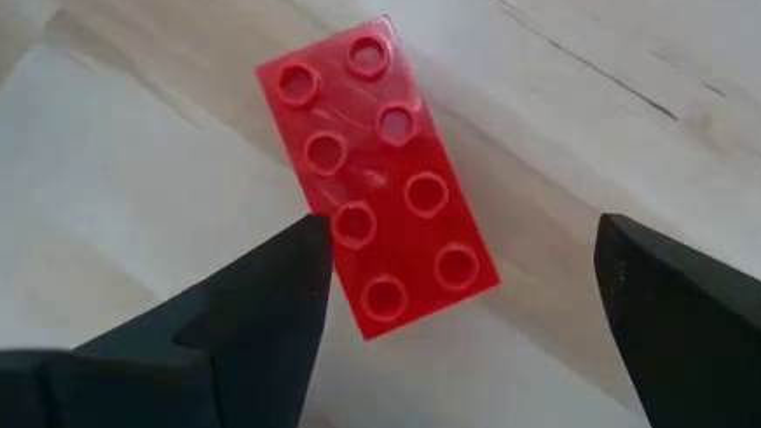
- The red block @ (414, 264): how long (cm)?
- Approx. 6.1 centimetres
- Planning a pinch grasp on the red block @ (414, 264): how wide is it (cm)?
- Approx. 3.0 centimetres
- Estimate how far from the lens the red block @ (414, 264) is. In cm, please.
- Approx. 11.7 centimetres
